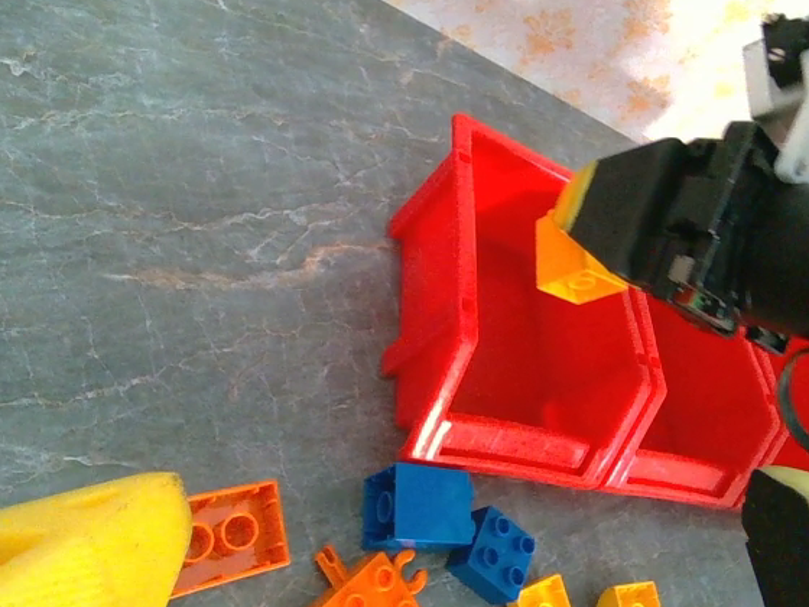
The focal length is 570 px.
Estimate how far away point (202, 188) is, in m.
0.292
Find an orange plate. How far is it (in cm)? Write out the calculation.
Position in the image: (233, 535)
Edge pixels: (215, 490), (233, 579)
Size in the image = √((233 - 215)² + (579 - 490)²) = 91 px
Actual size ≈ 3.2 cm
Distance = focal length × actual size / size in the image = 570 × 3.2 / 91 = 20.0 cm
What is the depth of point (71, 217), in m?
0.247
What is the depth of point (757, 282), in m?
0.200
